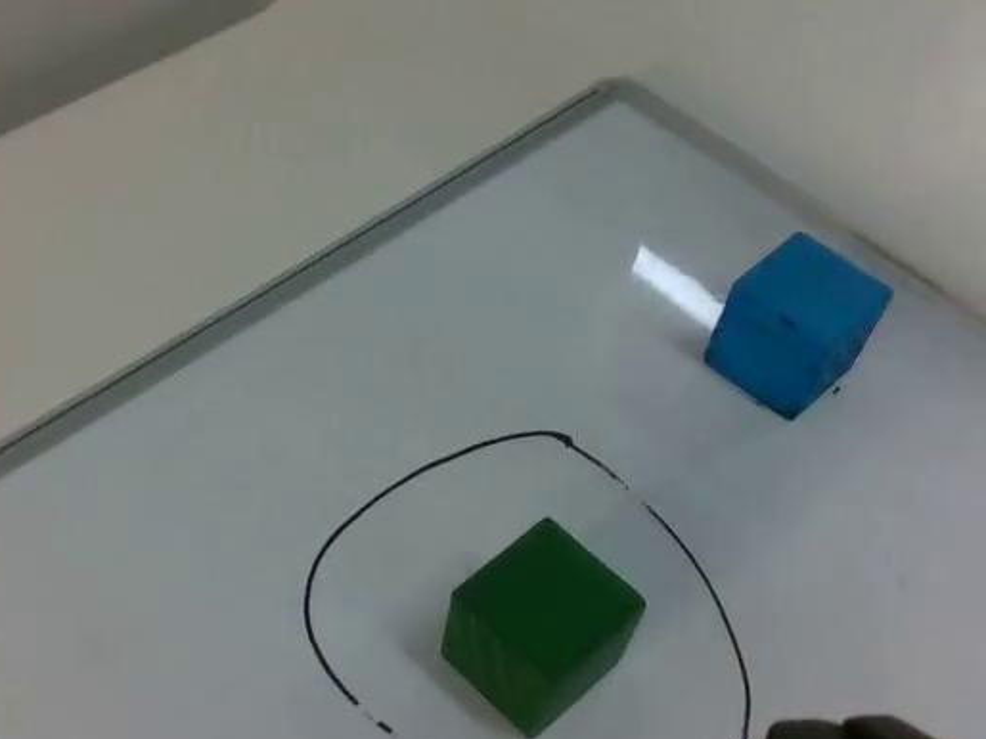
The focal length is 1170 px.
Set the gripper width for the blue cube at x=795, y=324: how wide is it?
~6.4 centimeters.
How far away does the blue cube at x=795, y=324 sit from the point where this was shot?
~48.8 centimeters.
